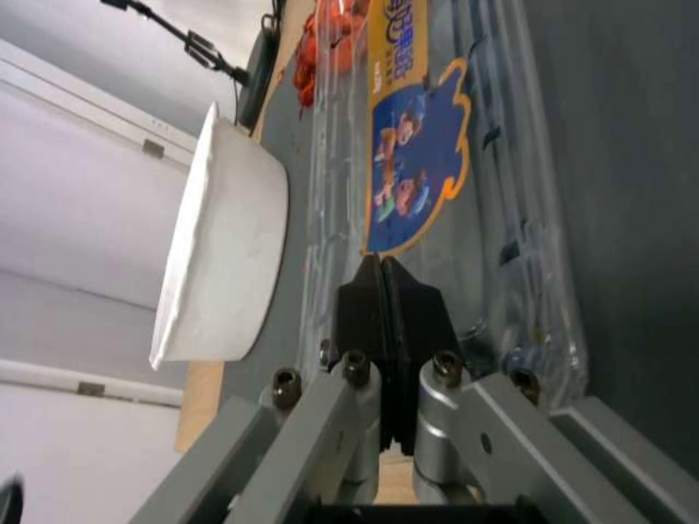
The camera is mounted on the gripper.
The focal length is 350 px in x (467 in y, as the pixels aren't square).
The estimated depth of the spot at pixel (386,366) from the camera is ninety-nine millimetres.
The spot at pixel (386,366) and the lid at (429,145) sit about one hundred eleven millimetres from each other.
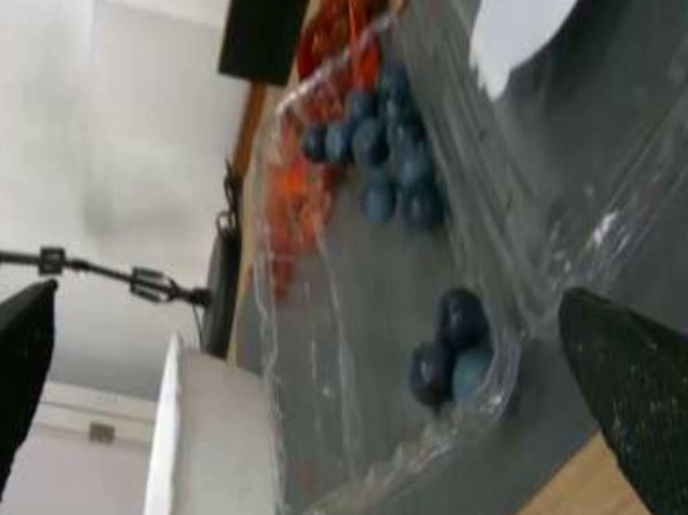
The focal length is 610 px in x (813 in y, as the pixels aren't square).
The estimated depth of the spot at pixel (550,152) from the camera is two hundred twenty-six millimetres.
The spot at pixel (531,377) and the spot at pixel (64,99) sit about eight hundred thirty millimetres from each other.
